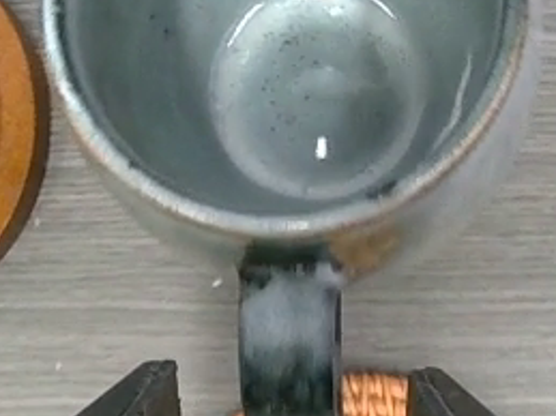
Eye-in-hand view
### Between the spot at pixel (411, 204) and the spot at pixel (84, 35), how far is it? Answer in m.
0.059 m

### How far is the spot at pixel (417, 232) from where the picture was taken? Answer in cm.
14.4 cm

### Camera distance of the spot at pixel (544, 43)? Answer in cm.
22.5 cm

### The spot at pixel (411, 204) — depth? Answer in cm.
13.2 cm

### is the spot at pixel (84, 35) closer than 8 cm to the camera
No

